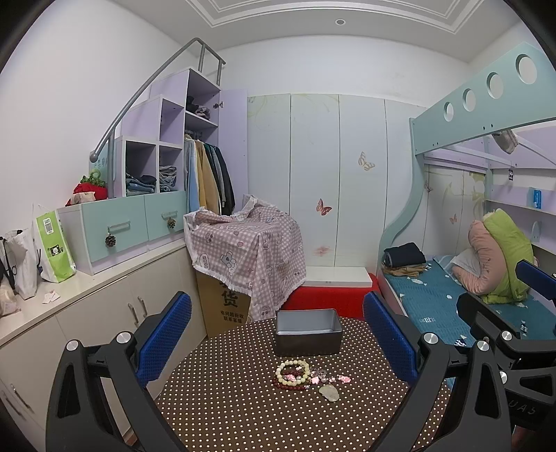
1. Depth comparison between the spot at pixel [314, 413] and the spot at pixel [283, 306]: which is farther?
the spot at pixel [283, 306]
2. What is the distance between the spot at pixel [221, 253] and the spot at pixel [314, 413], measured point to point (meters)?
0.95 m
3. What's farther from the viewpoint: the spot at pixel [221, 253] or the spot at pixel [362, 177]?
the spot at pixel [362, 177]
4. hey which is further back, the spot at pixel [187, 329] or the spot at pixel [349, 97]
the spot at pixel [349, 97]
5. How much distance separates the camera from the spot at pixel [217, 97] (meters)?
1.57 m
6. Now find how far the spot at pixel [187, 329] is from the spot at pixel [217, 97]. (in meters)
1.82 m
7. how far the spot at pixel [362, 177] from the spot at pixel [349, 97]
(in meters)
0.69 m
